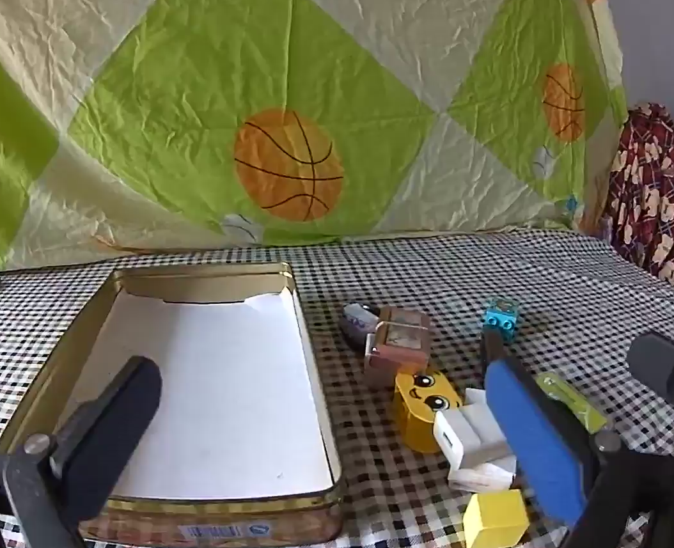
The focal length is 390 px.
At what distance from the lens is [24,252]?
432 millimetres

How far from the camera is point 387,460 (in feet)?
0.771

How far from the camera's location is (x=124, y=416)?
0.082 meters

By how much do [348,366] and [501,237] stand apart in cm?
44.8

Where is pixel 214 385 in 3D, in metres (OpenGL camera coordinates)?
(-0.095, -0.088, -0.288)

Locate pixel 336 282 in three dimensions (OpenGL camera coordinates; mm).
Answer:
(0, -11, -487)

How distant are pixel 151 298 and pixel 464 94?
0.539m

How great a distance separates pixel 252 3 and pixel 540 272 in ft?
1.811

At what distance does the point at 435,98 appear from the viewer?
0.541m

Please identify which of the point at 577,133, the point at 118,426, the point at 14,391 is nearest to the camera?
the point at 118,426

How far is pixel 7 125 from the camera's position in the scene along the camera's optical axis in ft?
1.190

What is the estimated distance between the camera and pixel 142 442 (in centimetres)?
22.2

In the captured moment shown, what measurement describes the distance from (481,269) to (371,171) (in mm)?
214

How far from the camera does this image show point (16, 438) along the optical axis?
0.521ft

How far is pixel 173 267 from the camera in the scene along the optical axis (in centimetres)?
40.9

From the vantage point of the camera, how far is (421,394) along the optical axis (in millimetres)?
253

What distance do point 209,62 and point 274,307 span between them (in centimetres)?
31.7

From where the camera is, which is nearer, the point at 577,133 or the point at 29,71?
the point at 29,71

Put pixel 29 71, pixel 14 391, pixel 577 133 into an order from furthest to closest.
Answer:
pixel 577 133 > pixel 29 71 > pixel 14 391

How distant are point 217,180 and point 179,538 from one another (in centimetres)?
43.4

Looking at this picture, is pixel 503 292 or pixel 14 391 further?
pixel 503 292

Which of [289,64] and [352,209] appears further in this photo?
[352,209]

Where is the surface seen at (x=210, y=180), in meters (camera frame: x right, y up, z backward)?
(-0.168, 0.123, -0.490)
